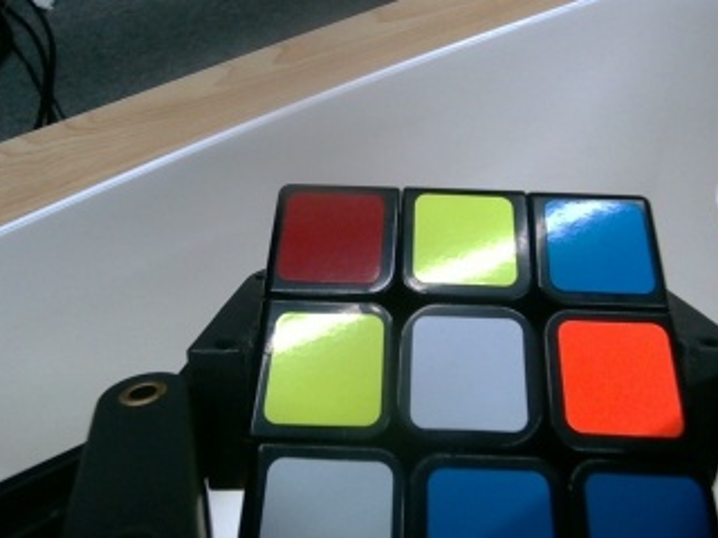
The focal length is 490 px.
Of the pair the cube at (467,370) and pixel (169,30), the one farther out is pixel (169,30).
Straight-line distance, pixel (571,223) to the cube at (467,370): 1.2 inches.
Pixel (115,144) is at a depth of 11.8 inches.
Checking pixel (571,223) against pixel (135,39), the one with less depth is pixel (571,223).
The distance between the lens and pixel (3,158) is 11.9 inches.
